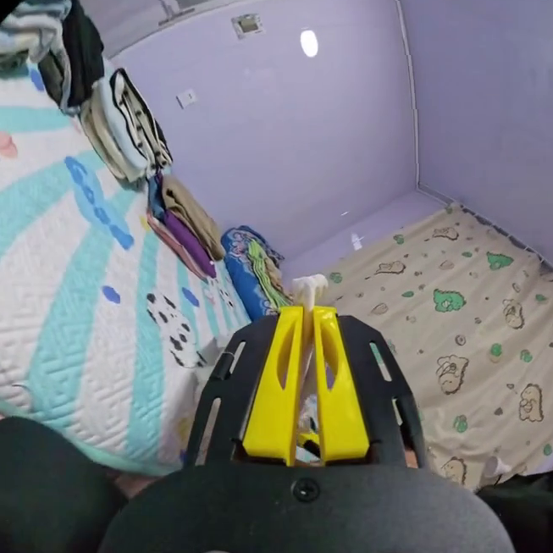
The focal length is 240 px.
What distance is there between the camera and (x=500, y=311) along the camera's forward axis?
1.314 metres

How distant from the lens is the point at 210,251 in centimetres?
107.3

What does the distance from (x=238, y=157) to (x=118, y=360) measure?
201.3 centimetres

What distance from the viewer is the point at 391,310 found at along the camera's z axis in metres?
1.704

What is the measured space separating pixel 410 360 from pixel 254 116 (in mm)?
2278

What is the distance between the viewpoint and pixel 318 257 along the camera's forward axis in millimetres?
2606

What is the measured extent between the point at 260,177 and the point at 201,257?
55.48 inches

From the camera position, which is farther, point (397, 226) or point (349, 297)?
point (397, 226)

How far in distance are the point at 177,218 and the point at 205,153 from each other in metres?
1.272

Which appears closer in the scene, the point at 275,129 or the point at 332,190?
the point at 275,129

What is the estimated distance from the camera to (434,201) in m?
2.493

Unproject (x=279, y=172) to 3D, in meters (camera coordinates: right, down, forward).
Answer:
(0.010, -0.987, 2.171)

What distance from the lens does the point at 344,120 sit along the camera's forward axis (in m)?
2.024

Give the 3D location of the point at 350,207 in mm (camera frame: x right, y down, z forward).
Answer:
(842, -833, 2664)

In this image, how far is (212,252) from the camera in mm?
1078

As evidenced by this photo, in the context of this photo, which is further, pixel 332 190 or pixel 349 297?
pixel 332 190

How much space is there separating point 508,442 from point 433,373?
2.499 ft

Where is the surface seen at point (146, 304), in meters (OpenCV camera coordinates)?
(-0.298, 0.055, 0.502)

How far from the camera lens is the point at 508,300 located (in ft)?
4.364

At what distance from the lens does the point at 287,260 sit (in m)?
2.768

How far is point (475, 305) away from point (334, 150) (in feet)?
6.379
